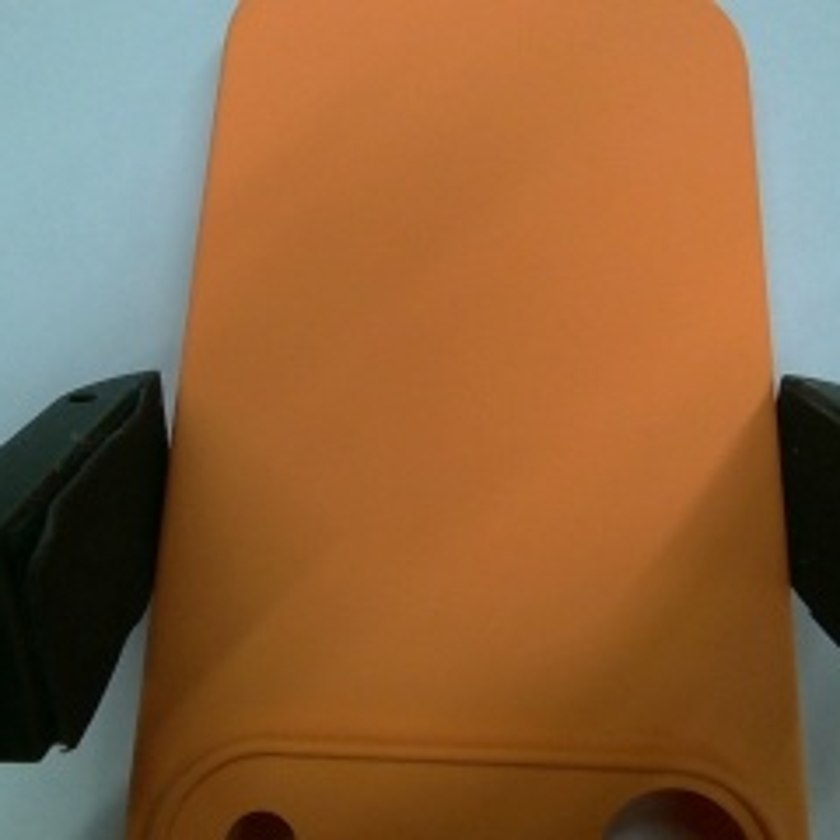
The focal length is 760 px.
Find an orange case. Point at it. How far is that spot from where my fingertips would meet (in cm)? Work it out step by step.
Where the fingertips would meet: at (487, 433), depth ≈ 11.2 cm
Orange case: at (467, 652), depth ≈ 8.0 cm
Ahead = object depth - fingertip depth = 8.0 - 11.2 = -3.2 cm
Right of the fingertips ≈ -0.5 cm
Down from the fingertips ≈ 2.3 cm
Distance = sqrt(ahead^2 + right^2 + down^2) = sqrt((-3.2)^2 + (-0.5)^2 + 2.3^2) = 4.0 cm
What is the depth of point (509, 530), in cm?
8.4
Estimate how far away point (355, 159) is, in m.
0.09
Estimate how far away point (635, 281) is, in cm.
9.1
